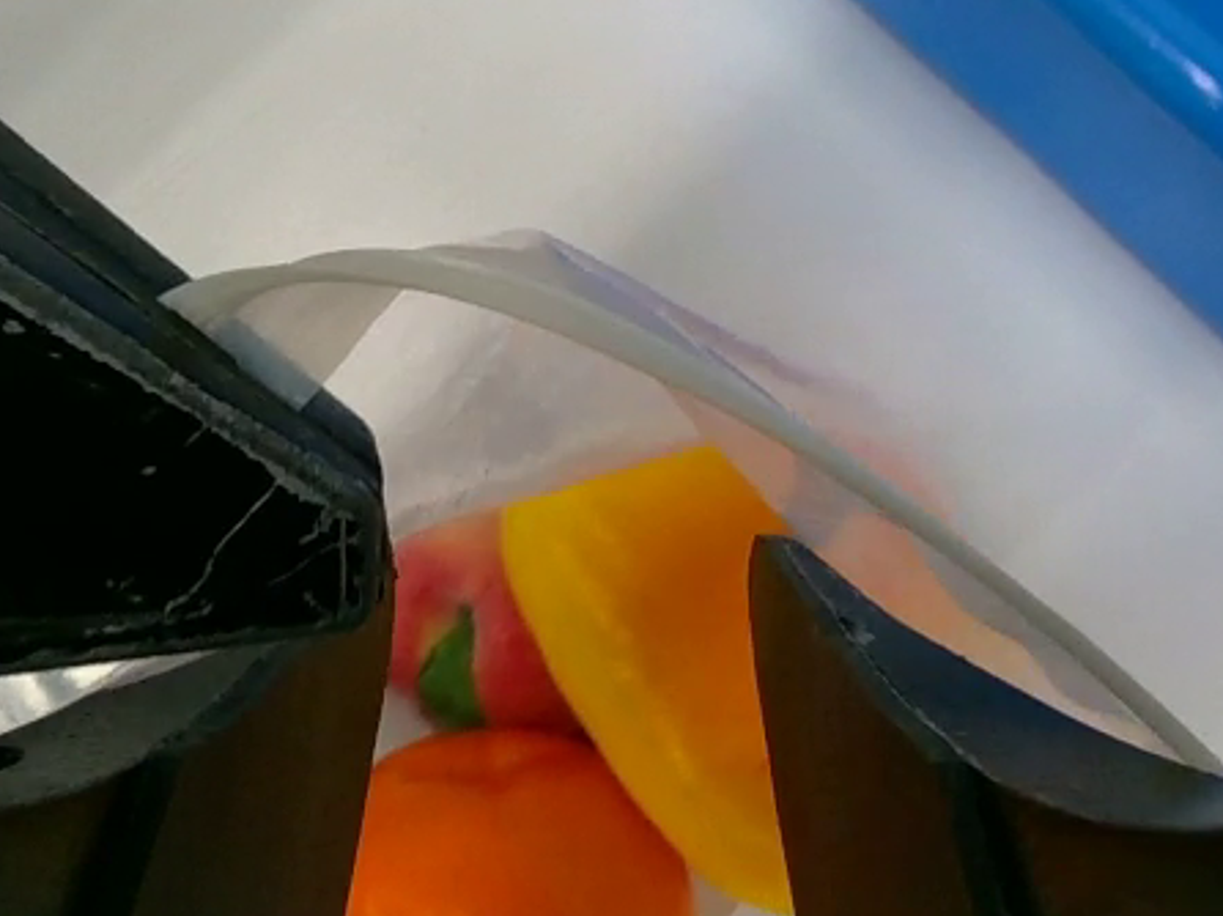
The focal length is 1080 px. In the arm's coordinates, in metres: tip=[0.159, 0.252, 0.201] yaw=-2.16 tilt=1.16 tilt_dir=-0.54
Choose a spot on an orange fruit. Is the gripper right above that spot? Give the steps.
Orange fruit: pixel (519, 911)
Where the gripper would land: (610, 607)
Offset right in the image ≈ -0.018 m
Offset up in the image ≈ -0.056 m
Image right, in the arm's axes = (cos(yaw), sin(yaw)) = (cos(-2.16), sin(-2.16)) = (-0.556, -0.831)
Image up, in the arm's axes = (-sin(yaw), cos(yaw)) = (0.831, -0.556)
Move = offset right × image right + offset up × image up = -0.018 × (-0.556, -0.831) + (-0.056) × (0.831, -0.556) = (-0.037, 0.046) m
Goal = tip + move = (0.159, 0.252) + (-0.037, 0.046) = (0.122, 0.298) m
Length of the move = √((-0.037)² + 0.046²) = 0.059 m
Lined up (within 0.02 m)? 0.059 ≥ 0.02, so no
